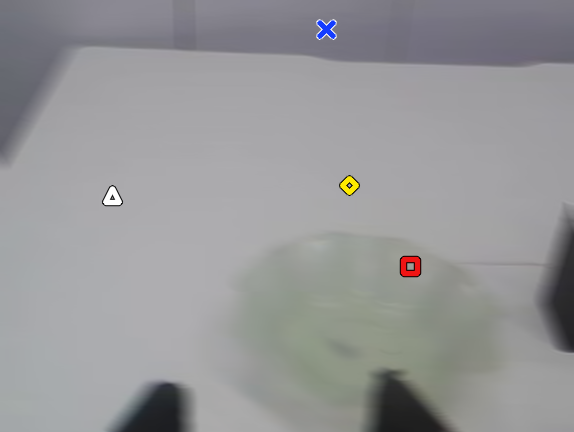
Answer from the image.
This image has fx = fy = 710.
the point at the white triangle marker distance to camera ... 78.8 cm
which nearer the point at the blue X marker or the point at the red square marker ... the point at the red square marker
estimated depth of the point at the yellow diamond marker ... 84.1 cm
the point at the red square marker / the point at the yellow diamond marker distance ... 21.7 cm
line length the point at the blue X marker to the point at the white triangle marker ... 53.2 cm
